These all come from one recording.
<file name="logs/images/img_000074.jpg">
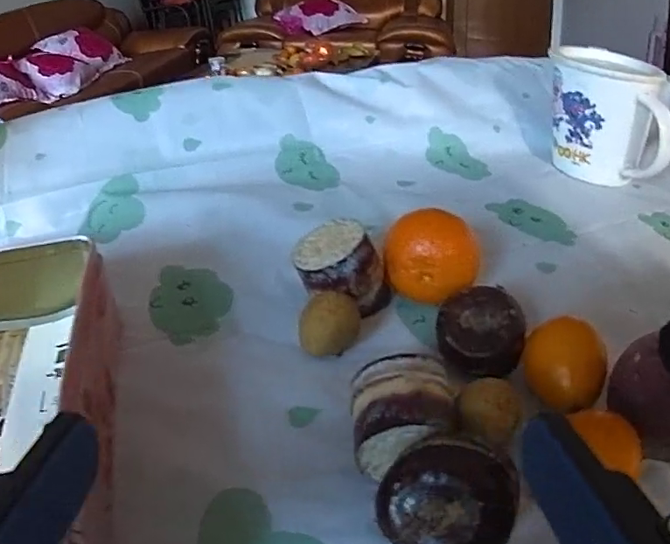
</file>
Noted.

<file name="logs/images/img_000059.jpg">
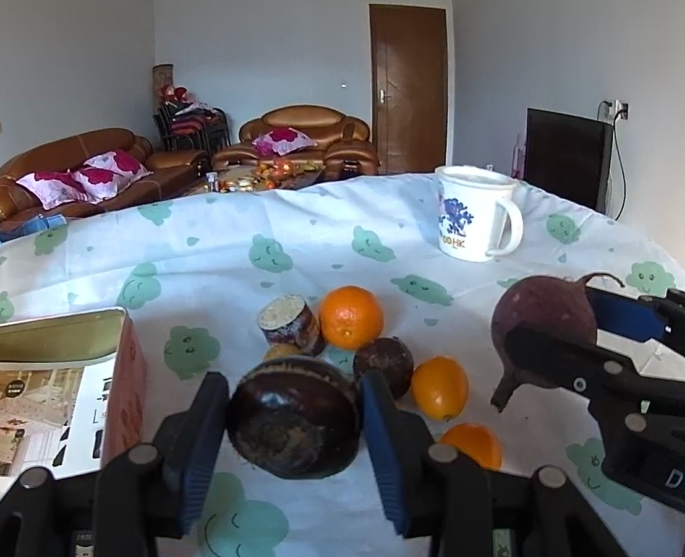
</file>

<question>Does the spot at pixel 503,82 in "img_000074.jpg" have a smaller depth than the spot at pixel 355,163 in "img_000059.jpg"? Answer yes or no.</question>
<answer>yes</answer>
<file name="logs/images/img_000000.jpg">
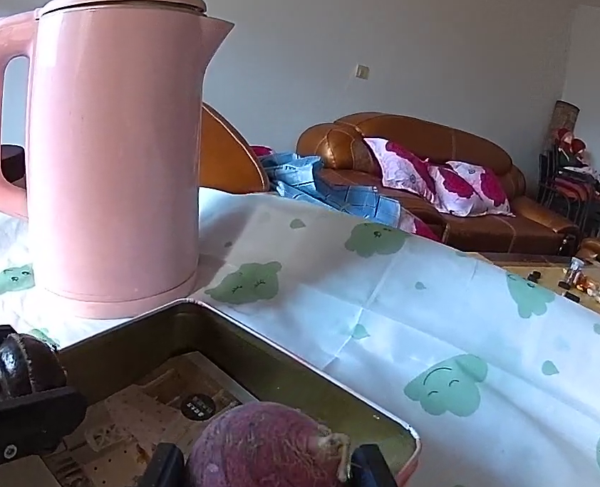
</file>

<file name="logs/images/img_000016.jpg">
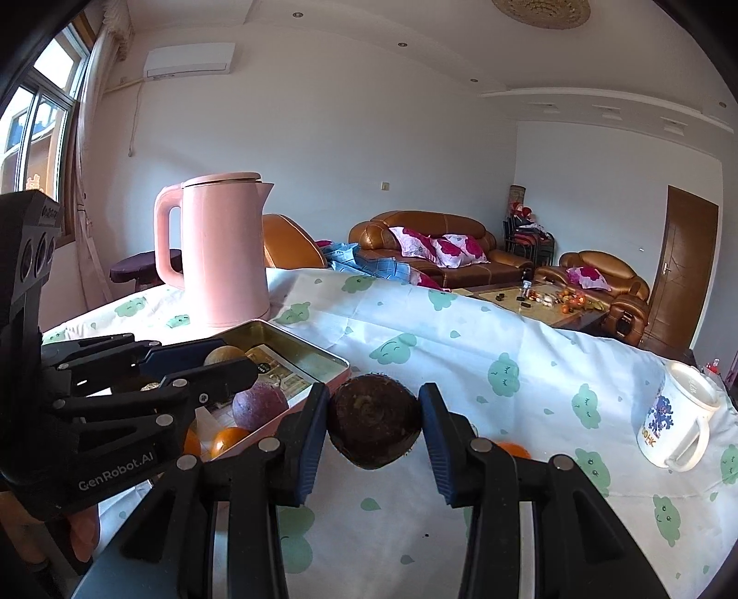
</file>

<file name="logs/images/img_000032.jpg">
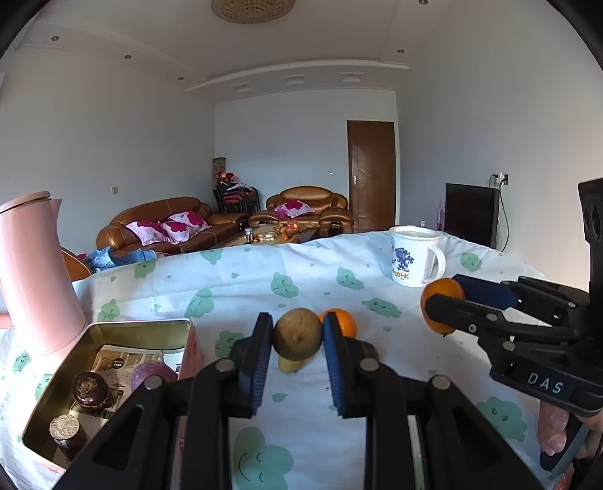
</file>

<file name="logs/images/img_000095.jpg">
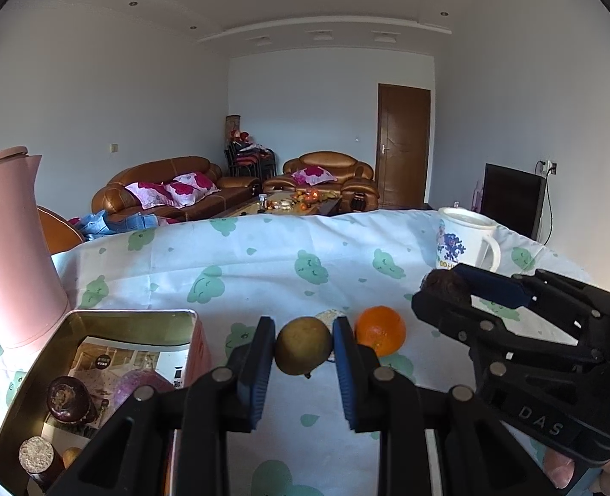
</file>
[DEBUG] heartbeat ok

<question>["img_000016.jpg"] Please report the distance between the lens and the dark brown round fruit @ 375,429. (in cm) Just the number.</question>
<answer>10.4</answer>
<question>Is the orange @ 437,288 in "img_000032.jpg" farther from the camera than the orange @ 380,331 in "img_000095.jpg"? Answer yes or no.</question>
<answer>no</answer>
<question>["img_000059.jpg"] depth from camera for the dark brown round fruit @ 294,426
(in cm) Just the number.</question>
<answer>10.0</answer>
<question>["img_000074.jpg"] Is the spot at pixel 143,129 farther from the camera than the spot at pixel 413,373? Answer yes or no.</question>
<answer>yes</answer>
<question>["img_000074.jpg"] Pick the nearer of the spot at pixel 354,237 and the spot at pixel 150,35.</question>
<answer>spot at pixel 354,237</answer>
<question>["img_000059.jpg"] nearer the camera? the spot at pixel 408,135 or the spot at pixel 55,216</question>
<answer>spot at pixel 55,216</answer>
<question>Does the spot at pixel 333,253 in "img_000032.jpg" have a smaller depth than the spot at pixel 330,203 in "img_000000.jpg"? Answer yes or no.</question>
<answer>yes</answer>
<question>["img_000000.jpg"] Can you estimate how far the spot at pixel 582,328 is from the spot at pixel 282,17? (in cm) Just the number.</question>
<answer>255.7</answer>
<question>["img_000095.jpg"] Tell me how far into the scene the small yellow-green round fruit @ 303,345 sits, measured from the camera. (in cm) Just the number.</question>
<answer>10.5</answer>
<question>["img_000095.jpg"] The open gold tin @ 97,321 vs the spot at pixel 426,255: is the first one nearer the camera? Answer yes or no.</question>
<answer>yes</answer>
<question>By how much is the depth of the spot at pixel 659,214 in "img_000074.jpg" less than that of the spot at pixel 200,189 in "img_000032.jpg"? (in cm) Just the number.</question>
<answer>355.4</answer>
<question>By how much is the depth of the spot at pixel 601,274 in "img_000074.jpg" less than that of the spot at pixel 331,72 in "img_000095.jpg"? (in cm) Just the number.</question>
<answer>331.7</answer>
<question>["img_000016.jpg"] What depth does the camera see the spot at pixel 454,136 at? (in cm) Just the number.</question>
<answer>296.2</answer>
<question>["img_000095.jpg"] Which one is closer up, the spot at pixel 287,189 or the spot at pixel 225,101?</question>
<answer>spot at pixel 287,189</answer>
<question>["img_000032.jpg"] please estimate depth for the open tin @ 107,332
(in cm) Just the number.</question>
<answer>20.9</answer>
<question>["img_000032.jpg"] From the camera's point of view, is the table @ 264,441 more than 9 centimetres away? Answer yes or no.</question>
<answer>yes</answer>
